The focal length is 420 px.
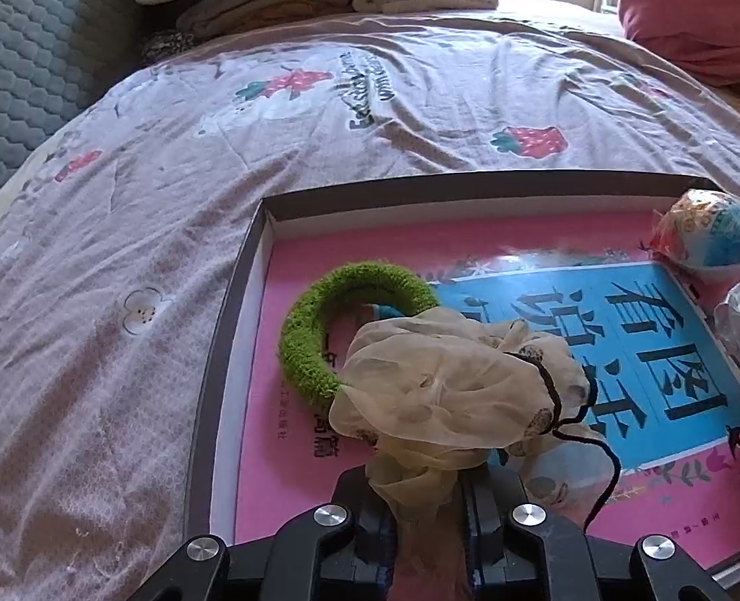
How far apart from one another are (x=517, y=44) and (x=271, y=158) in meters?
0.441

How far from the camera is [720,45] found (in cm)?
43.9

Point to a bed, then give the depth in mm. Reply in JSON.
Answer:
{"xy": [371, 99], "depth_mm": 377}

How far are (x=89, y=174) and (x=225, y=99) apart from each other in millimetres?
178

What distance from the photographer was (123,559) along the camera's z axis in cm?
12.5

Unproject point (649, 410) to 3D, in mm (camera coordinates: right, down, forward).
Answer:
(113, 45, 140)

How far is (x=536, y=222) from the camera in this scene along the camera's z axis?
231 millimetres

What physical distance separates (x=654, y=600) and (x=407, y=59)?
0.558 m

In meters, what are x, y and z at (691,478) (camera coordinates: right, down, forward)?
(0.121, 0.068, 0.114)

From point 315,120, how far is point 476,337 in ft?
1.024

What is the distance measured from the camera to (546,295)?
0.627 feet

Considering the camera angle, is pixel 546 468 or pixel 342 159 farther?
pixel 342 159

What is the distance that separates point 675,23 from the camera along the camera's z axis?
0.484 metres

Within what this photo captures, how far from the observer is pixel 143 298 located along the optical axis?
218mm

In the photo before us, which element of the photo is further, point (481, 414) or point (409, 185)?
point (409, 185)

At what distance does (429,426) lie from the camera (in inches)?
3.21

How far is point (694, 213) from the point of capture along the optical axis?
16.4cm

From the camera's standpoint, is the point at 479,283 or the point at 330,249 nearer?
the point at 479,283
